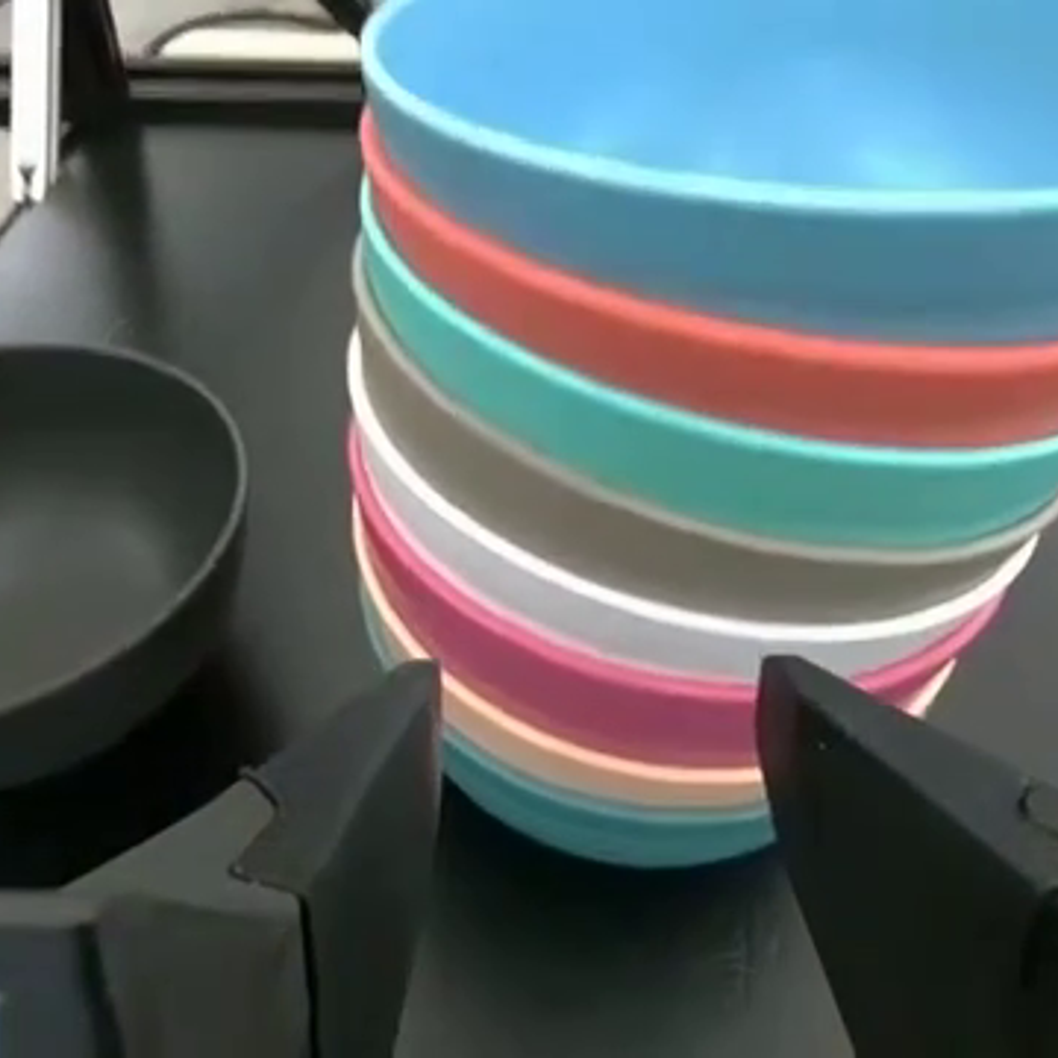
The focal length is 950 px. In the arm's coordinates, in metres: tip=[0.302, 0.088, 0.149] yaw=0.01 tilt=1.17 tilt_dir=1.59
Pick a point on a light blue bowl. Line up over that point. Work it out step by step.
Light blue bowl: at (827, 121)
Where the gripper would land: below the picture
Error right in the picture ≈ 0.066 m
Error up in the picture ≈ 0.167 m
Picture right, in the arm's axes = (cos(yaw), sin(yaw)) = (cos(0.01), sin(0.01)) = (1.000, 0.010)
Picture up, in the arm's axes = (-sin(yaw), cos(yaw)) = (-0.010, 1.000)
Move = error right * picture right + error up * picture up = 0.066 * (1.000, 0.010) + 0.167 * (-0.010, 1.000) = (0.064, 0.168) m
Target = tip + move = (0.302, 0.088) + (0.064, 0.168) = (0.366, 0.256) m
Distance to move = sqrt(0.064^2 + 0.168^2) = 0.180 m
Lined up to begin with (within 0.02 m)? 0.180 >= 0.02, so no
